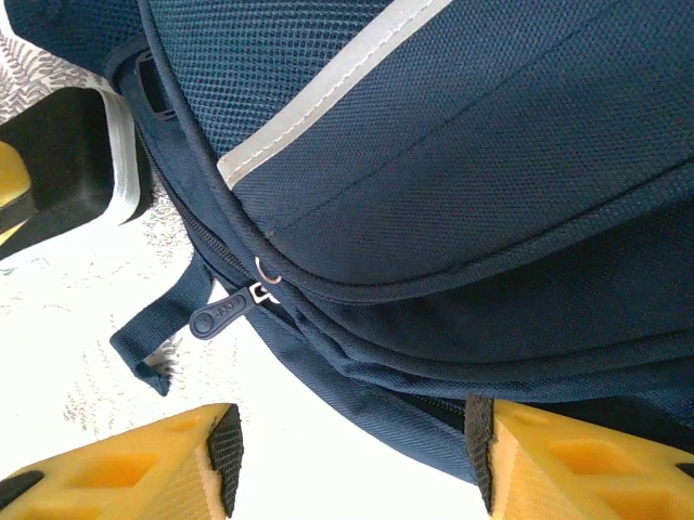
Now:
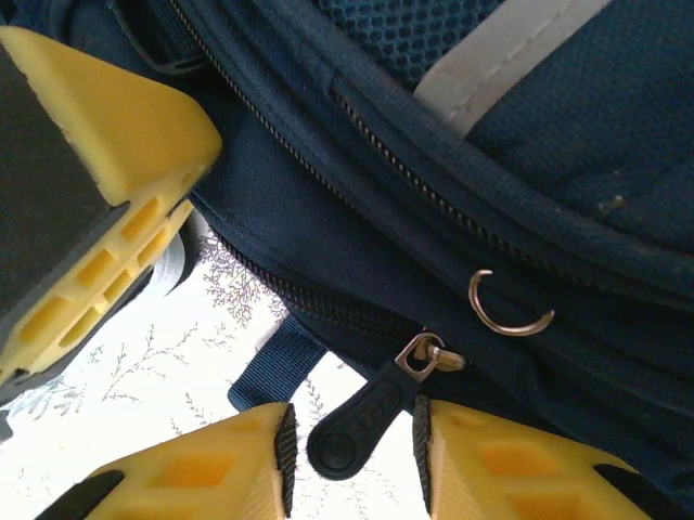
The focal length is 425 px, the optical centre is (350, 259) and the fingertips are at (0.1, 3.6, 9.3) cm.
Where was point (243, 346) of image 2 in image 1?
[161, 282]
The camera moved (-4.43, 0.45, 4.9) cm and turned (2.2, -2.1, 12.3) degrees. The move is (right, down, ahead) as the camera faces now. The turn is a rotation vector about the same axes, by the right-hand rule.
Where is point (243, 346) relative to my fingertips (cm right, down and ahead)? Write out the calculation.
Match in image 1: (161, 282)
Lens distortion: small
Corrected for the turn = (161, 282) rotated by (-2.2, 2.1, -12.3) degrees = (189, 336)
Disparity in x = 189 - 243 = -54 px
Pixels from centre = 189 - 350 = -161 px
Depth = (focal length * move right - pixels from centre * move ahead) / disparity = (425 * (-4.43) - (-161) * 4.9) / (-54) = (-1882.75 - (-788.9)) / (-54) = -1093.85 / (-54) = 20.3 cm
Right of the camera = (x - centre x) * depth / focal length = (243 - 350) * 20.3 / 425 = -5.1 cm
Down from the camera = (y - centre y) * depth / focal length = (346 - 259) * 20.3 / 425 = 4.2 cm
Offset = (right, down, depth) - fingertips = (-5.1, 4.2, 20.3) - (0.1, 3.6, 9.3) = (-5.2, 0.6, 11.0) cm
Would closing now pinch that exact spot? no
